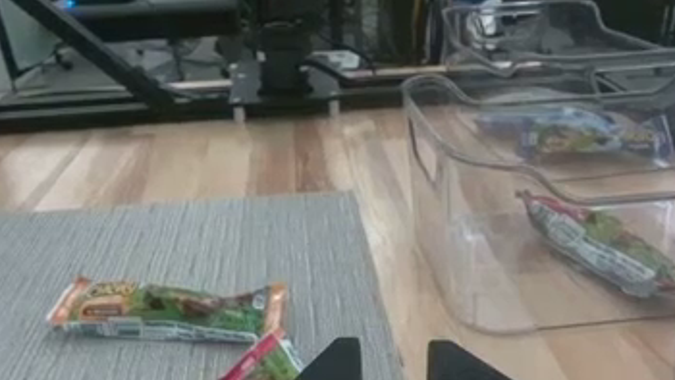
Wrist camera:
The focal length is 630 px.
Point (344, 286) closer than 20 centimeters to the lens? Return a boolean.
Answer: false
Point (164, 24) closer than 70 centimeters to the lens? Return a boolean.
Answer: false
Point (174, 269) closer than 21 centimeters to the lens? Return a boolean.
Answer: false
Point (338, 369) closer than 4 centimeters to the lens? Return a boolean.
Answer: false
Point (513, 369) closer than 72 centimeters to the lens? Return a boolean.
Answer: true
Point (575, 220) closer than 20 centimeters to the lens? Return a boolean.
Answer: false
